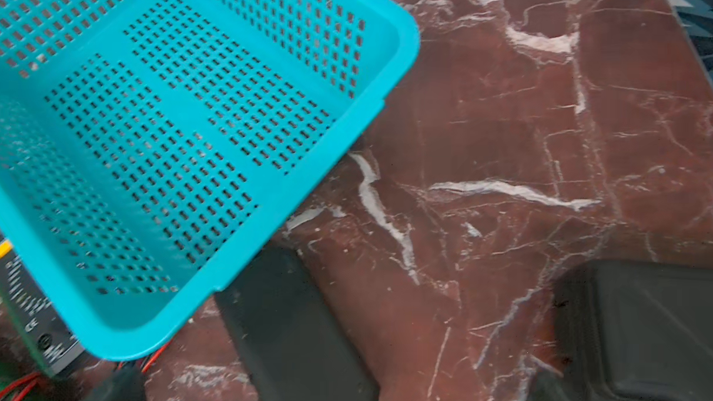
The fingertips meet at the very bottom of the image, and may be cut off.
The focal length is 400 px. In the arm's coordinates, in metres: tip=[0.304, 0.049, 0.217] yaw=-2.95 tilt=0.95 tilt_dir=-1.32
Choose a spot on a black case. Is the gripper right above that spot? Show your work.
Black case: pixel (312, 379)
Spot straight below the gripper: (349, 389)
Offset right in the image ~ -0.022 m
Offset up in the image ~ 0.005 m
Image right, in the arm's axes = (cos(yaw), sin(yaw)) = (cos(-2.95), sin(-2.95)) = (-0.982, -0.190)
Image up, in the arm's axes = (-sin(yaw), cos(yaw)) = (0.190, -0.982)
Move = offset right * image right + offset up * image up = -0.022 * (-0.982, -0.190) + 0.005 * (0.190, -0.982) = (0.023, -0.001) m
New position = tip + move = (0.304, 0.049) + (0.023, -0.001) = (0.327, 0.048) m
Length of the move = sqrt(0.023**2 + (-0.001)**2) = 0.023 m
Lined up (within 0.02 m)? 0.023 >= 0.02, so no
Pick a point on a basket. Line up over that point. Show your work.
Basket: pixel (144, 68)
Spot straight below the gripper: (349, 389)
Offset right in the image ~ -0.205 m
Offset up in the image ~ 0.265 m
Image right, in the arm's axes = (cos(yaw), sin(yaw)) = (cos(-2.95), sin(-2.95)) = (-0.982, -0.190)
Image up, in the arm's axes = (-sin(yaw), cos(yaw)) = (0.190, -0.982)
Move = offset right * image right + offset up * image up = -0.205 * (-0.982, -0.190) + 0.265 * (0.190, -0.982) = (0.252, -0.221) m
New position = tip + move = (0.304, 0.049) + (0.252, -0.221) = (0.556, -0.172) m
Length of the move = sqrt(0.252**2 + (-0.221)**2) = 0.335 m
Lined up before the move (within 0.02 m)? 0.335 >= 0.02, so no
